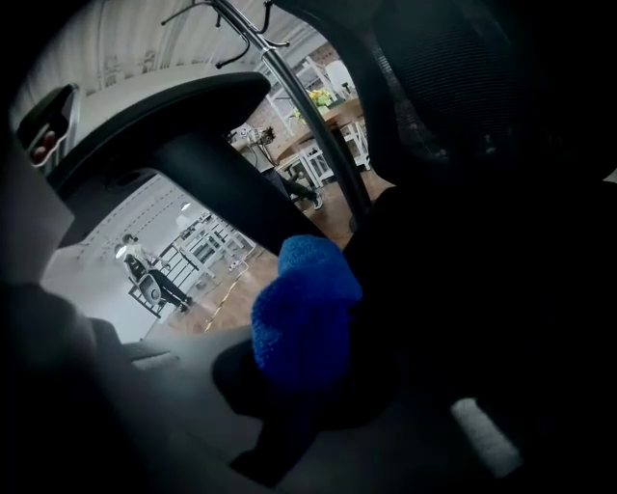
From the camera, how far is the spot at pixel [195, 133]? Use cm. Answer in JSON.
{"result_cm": 8.2}
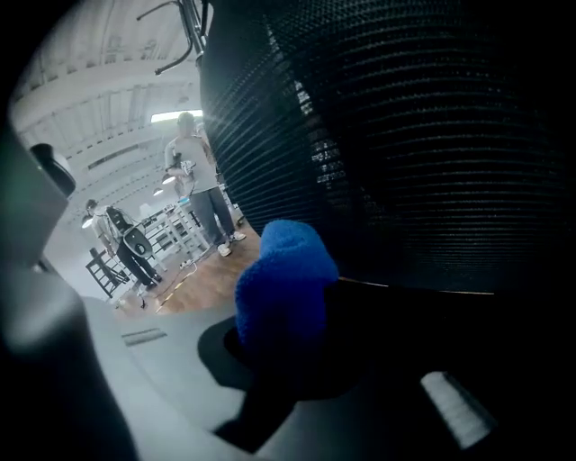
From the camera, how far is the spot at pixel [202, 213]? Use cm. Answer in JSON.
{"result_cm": 123.6}
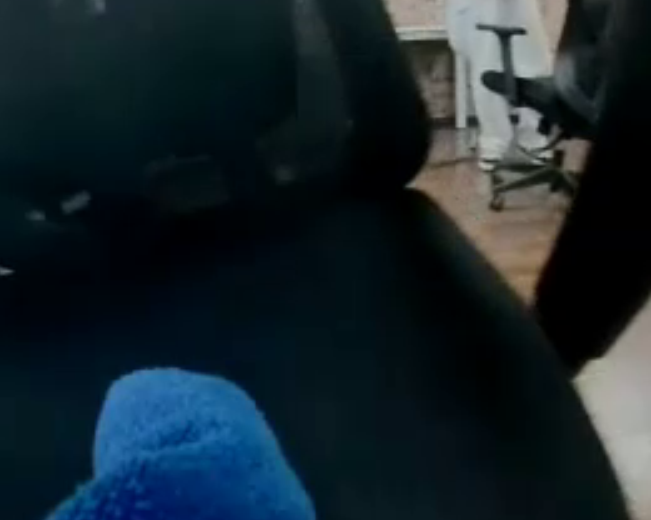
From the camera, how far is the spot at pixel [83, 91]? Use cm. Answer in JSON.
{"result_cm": 26.5}
